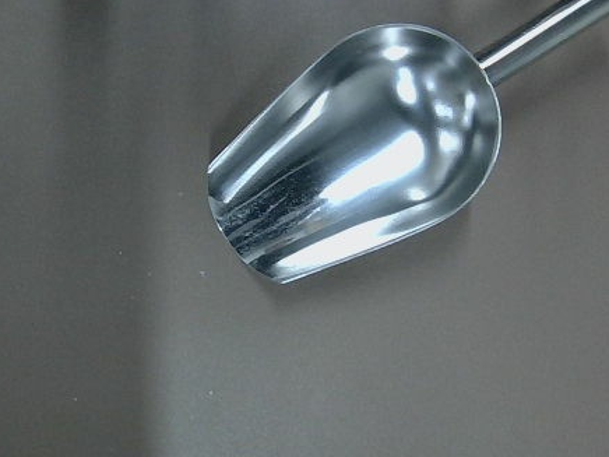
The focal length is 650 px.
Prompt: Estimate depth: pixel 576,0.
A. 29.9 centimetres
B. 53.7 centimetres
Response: A

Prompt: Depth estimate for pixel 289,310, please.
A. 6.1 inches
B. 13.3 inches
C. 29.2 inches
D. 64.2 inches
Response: B

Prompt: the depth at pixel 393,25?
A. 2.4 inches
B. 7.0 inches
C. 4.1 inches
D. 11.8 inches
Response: D

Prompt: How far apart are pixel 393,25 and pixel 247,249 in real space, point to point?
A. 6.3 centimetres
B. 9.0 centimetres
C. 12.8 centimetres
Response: C

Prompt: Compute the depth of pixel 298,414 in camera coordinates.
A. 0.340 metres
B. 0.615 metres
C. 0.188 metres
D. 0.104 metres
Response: A

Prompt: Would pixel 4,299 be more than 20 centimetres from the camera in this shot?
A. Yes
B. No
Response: A

